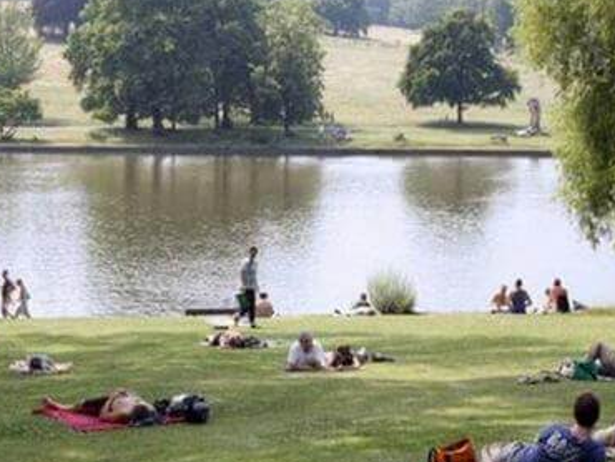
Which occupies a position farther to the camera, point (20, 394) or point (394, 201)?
point (394, 201)

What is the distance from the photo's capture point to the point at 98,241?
55.2 m

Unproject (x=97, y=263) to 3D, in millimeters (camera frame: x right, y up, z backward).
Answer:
(-8110, -1261, -49591)

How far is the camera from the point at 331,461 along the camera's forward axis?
13.1m

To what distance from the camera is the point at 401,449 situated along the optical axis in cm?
1359

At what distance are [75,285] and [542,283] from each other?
1679 cm

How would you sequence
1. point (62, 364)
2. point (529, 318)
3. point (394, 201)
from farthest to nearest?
point (394, 201) → point (529, 318) → point (62, 364)

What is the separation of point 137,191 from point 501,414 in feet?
204

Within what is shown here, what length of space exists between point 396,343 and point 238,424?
9.97 m

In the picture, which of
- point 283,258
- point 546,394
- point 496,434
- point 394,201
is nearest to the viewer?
point 496,434

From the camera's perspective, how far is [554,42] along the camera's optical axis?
33.9 m

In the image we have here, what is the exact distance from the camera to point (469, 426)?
14980 millimetres

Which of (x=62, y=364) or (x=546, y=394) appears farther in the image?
(x=62, y=364)

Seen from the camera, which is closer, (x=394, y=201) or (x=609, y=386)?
(x=609, y=386)

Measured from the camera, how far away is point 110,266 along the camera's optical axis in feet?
160

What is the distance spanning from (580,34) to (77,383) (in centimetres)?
1901

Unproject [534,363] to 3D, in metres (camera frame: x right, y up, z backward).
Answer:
(3.63, -2.11, -21.40)

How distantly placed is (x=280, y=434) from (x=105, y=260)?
119ft

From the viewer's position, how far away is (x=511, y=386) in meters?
18.4

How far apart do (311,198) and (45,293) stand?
32.3 meters

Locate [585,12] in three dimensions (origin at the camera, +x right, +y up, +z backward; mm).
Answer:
(7015, 5542, -33215)

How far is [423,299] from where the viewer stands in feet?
143

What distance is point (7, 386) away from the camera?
1946 cm
